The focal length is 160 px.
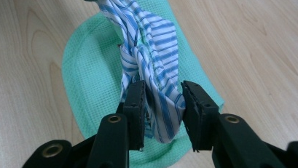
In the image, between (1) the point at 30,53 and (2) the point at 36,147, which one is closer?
(2) the point at 36,147

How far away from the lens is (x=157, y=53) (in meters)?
0.11

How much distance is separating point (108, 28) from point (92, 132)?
0.12 m

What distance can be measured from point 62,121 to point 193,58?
14.5 centimetres

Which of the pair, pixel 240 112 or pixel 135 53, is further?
pixel 240 112

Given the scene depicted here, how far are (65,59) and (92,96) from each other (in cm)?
4.8

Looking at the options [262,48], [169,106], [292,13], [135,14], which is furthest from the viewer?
[292,13]

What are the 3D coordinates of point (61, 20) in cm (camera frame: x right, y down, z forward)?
(-10.0, -7.3, 18.1)

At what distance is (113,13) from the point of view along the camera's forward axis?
118 millimetres

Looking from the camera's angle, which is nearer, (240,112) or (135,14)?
(135,14)

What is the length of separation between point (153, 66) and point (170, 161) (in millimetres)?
93

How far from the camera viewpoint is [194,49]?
0.20m

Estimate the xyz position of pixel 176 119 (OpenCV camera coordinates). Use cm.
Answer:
(1.6, 2.1, 9.1)

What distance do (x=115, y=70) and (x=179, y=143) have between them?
0.10 metres

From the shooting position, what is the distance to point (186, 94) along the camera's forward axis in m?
0.09

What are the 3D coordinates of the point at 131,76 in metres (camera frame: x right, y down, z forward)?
(-0.013, -0.006, 0.115)

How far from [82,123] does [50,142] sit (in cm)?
9.1

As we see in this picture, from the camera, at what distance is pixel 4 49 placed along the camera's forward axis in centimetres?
15.8

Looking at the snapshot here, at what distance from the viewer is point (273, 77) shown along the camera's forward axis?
8.15 inches

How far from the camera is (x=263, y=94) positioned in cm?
19.5

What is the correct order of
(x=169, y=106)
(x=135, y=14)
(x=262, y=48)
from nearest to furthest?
(x=169, y=106), (x=135, y=14), (x=262, y=48)

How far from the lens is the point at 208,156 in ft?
0.52

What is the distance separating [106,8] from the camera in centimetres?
11.9
